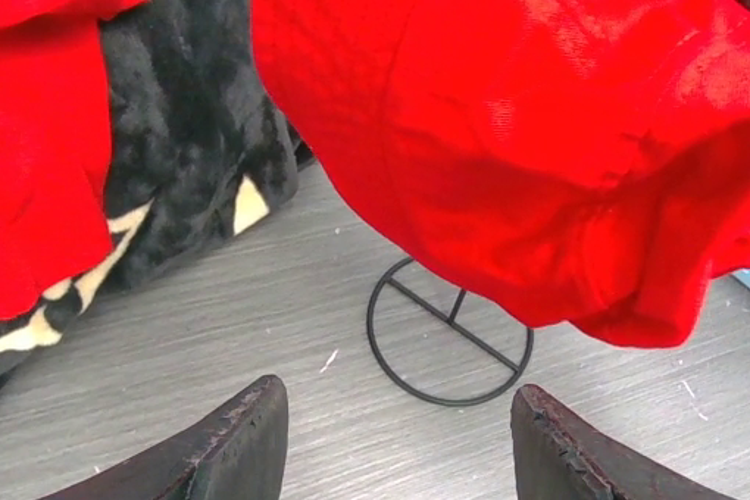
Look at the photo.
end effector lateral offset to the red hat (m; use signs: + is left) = -0.042
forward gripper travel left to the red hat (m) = 0.059
